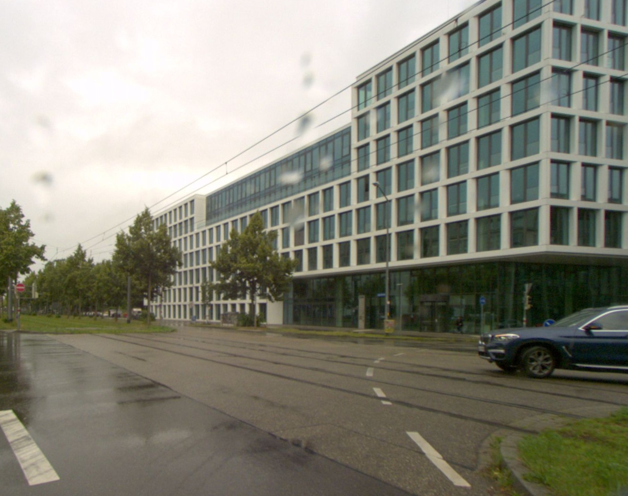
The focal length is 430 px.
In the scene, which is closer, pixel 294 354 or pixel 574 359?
pixel 574 359

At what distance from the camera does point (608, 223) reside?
1587 inches

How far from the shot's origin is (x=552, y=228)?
37.5m

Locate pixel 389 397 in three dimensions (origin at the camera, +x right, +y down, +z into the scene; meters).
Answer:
(1.29, 2.73, 8.18)

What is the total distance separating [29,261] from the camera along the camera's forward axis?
2907 cm

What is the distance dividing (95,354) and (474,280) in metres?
56.2

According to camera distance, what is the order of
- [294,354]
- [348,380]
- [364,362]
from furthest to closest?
[294,354] → [364,362] → [348,380]

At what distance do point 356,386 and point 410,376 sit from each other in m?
2.47

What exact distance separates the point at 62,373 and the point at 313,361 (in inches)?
289

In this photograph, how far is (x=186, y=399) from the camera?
6944mm

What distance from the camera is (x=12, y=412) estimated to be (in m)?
5.54

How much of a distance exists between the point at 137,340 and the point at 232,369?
35.5 feet

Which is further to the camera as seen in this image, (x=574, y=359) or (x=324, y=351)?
(x=324, y=351)

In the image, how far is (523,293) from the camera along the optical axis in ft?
141

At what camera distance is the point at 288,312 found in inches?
2527

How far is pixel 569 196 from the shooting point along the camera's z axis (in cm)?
3952

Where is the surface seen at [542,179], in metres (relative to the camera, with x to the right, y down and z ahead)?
(15.91, -4.66, 38.42)

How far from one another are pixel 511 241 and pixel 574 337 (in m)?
30.0

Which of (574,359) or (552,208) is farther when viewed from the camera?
(552,208)

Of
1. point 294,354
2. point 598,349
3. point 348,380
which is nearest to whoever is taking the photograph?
point 348,380

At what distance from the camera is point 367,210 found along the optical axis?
168 ft

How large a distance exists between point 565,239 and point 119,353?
118 feet

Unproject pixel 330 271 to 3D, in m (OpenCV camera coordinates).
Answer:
(1.33, 2.86, 53.84)
